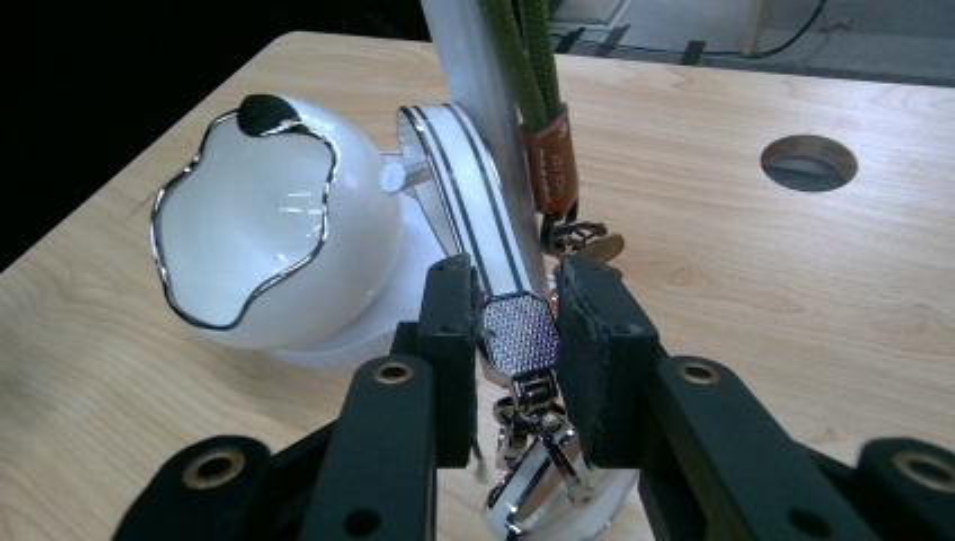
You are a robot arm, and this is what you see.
Is the bowl at (x=264, y=237) small enough across to fit a 3 inches opening? (Y/N)
N.
what depth is the watch at (x=519, y=336) at
(in inches)
3.9 inches.
Find the distance between the white stand at (x=480, y=125) and the camera. (in inches)
5.6 inches.
how far away is the bowl at (x=264, y=237) from the camera in this shot
(in inches)
12.0 inches.
